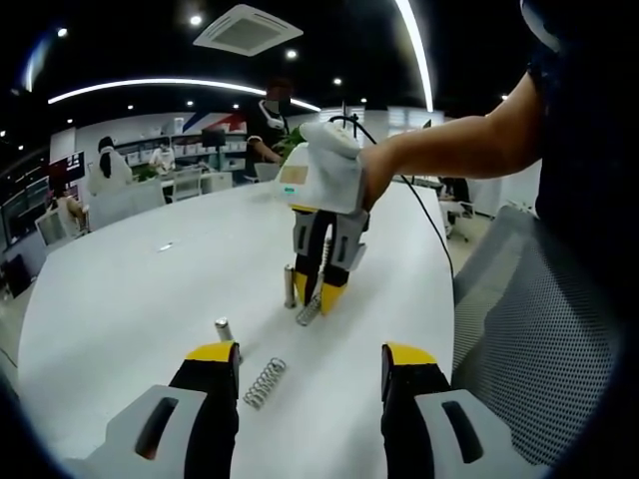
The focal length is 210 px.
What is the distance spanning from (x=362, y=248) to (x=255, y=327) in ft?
0.494

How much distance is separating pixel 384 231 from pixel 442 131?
0.356 m

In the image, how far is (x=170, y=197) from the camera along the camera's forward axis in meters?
2.332

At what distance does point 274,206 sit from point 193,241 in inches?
15.20

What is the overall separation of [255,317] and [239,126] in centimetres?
547.6

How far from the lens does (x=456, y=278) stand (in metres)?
0.321

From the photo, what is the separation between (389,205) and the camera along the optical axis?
847mm

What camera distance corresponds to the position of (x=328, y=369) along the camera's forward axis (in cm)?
17.8

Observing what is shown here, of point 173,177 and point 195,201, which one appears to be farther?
point 173,177

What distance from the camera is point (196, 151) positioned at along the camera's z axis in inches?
151.05

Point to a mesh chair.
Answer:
(539, 329)

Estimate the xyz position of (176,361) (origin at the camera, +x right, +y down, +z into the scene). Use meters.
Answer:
(-0.146, 0.120, 0.162)

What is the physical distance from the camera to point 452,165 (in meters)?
0.213

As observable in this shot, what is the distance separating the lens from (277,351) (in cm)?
19.6

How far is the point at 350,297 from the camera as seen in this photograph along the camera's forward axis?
0.284 metres

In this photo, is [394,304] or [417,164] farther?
[394,304]

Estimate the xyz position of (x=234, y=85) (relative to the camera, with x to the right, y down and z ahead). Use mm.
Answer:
(-1520, -3038, 2879)

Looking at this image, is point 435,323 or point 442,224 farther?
point 442,224
